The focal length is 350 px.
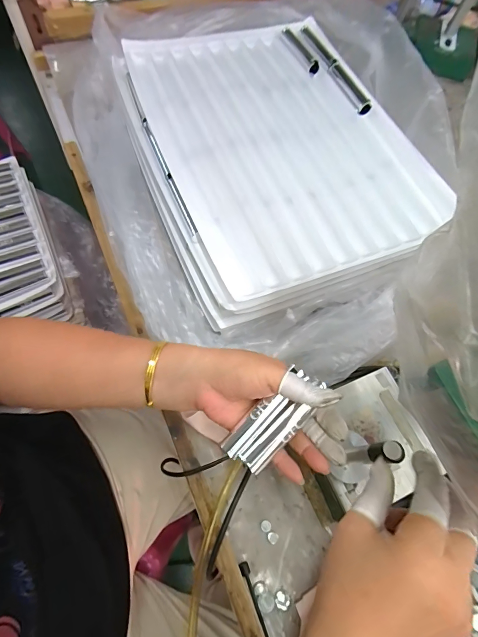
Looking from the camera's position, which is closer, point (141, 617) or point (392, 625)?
point (392, 625)

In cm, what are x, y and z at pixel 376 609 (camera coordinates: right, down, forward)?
(7.3, 15.4, 18.6)

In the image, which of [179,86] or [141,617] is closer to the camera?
[141,617]

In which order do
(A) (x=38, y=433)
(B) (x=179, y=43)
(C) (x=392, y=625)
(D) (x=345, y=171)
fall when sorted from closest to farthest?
(C) (x=392, y=625), (A) (x=38, y=433), (D) (x=345, y=171), (B) (x=179, y=43)

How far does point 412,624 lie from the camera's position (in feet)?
0.593

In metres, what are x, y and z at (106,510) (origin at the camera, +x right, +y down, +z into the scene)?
(-0.141, 0.203, 0.368)

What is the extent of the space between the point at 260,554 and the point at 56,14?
35.65 inches

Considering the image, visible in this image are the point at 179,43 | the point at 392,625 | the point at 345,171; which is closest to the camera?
the point at 392,625

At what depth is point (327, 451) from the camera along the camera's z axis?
11.39 inches

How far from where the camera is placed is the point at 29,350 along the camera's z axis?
296 mm

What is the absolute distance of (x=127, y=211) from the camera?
0.434 metres

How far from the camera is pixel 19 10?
552mm

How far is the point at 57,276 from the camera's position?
0.561 m

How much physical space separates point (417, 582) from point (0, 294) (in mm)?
619

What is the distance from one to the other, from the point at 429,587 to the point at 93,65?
2.406 feet

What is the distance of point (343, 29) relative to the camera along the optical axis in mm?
562

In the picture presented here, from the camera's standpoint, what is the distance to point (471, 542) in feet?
0.653

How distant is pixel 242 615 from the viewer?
1.051 feet

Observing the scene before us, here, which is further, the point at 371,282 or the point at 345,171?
the point at 345,171

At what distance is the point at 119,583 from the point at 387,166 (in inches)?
22.16

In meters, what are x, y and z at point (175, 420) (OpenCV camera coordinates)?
(-0.070, 0.113, 0.385)

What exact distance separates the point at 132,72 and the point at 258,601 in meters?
0.650

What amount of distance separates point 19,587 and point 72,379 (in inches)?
5.73
